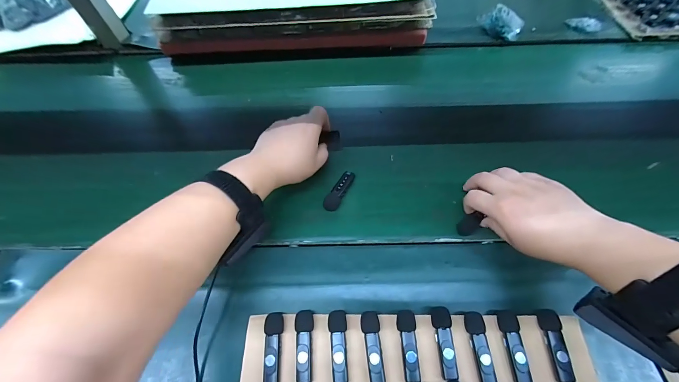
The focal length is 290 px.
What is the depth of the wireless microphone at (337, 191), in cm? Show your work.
Edges: (349, 171), (327, 210)
True size across the line of sight: about 6.2 cm
Size in pixels = sqrt((349 - 327)^2 + (210 - 171)^2) = 45 px
Depth = focal length * true size / size in pixels = 290 * 6.2 / 45 = 40.0 cm
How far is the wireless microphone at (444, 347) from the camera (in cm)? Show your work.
Edges: (439, 306), (451, 381)
True size across the line of sight: about 7.8 cm
Size in pixels = sqrt((451 - 439)^2 + (381 - 306)^2) = 76 px
Depth = focal length * true size / size in pixels = 290 * 7.8 / 76 = 29.8 cm
